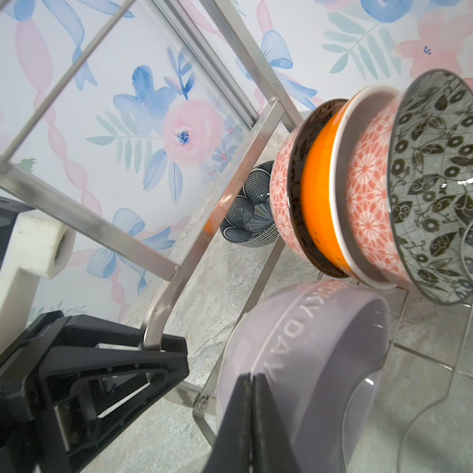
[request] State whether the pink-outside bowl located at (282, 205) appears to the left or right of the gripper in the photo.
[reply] right
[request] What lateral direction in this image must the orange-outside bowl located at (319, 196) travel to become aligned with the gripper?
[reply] left
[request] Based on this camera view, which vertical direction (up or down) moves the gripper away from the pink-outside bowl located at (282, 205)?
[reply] down
